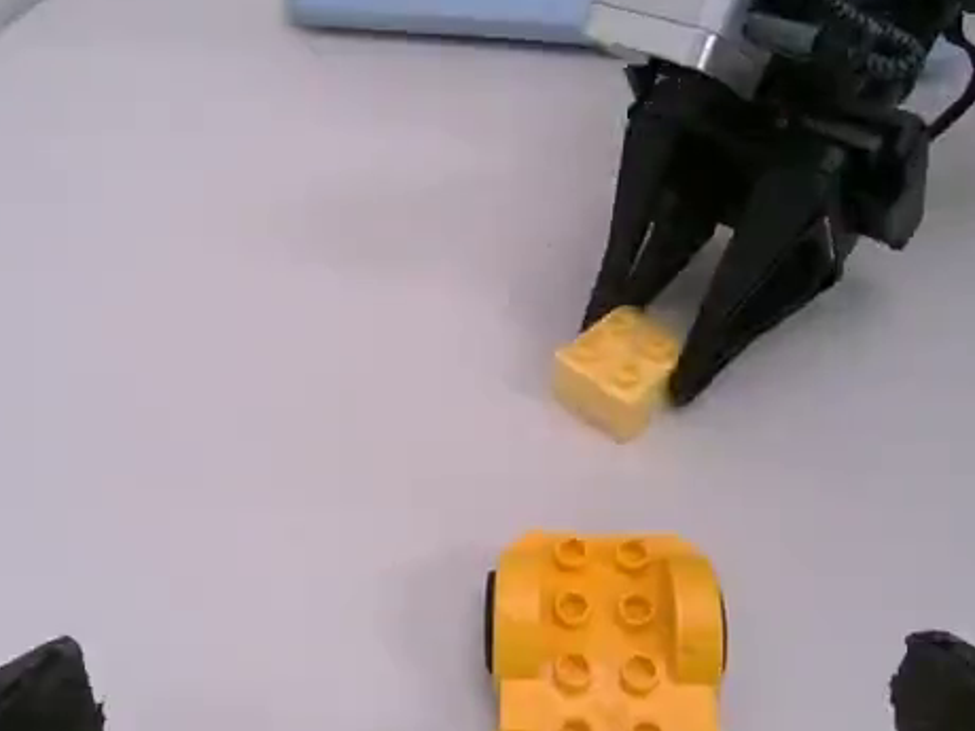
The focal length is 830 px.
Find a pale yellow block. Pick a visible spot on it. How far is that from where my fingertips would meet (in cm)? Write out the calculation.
Where the fingertips would meet: pixel (497, 681), depth ≈ 9.5 cm
Pale yellow block: pixel (613, 367), depth ≈ 26.9 cm
Ahead = object depth - fingertip depth = 26.9 - 9.5 = 17.4 cm
Right of the fingertips ≈ 3.9 cm
Down from the fingertips ≈ -3.9 cm
Total distance = sqrt(ahead^2 + right^2 + down^2) = sqrt(17.4^2 + 3.9^2 + (-3.9)^2) = 18.3 cm
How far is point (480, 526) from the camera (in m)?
0.252
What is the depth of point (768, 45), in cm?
21.7
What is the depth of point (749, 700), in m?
0.215
